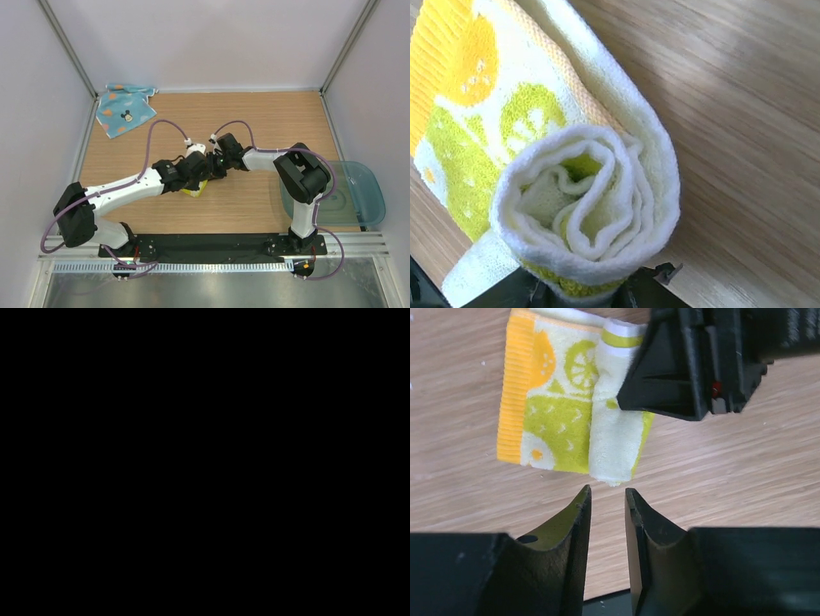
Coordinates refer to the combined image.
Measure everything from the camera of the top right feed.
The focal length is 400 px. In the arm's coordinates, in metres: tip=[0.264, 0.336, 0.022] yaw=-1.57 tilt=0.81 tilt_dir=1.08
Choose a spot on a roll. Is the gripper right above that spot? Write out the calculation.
Roll: at (584, 204)
Where the gripper would land: (603, 232)
Offset right in the image ~ 0.024 m, after correcting for the viewing angle (in raw pixels, the point is left of the landing spot)
Offset up in the image ~ 0.039 m
Image right, in the arm's axes = (cos(yaw), sin(yaw)) = (cos(-1.57), sin(-1.57)) = (0.001, -1.000)
Image up, in the arm's axes = (-sin(yaw), cos(yaw)) = (1.000, 0.001)
Move = offset right * image right + offset up * image up = 0.024 * (0.001, -1.000) + 0.039 * (1.000, 0.001) = (0.039, -0.024) m
New position = tip + move = (0.264, 0.336) + (0.039, -0.024) = (0.303, 0.312) m
Length of the move = sqrt(0.039**2 + (-0.024)**2) = 0.046 m
Lined up (within 0.02 m)? 0.046 >= 0.02, so no
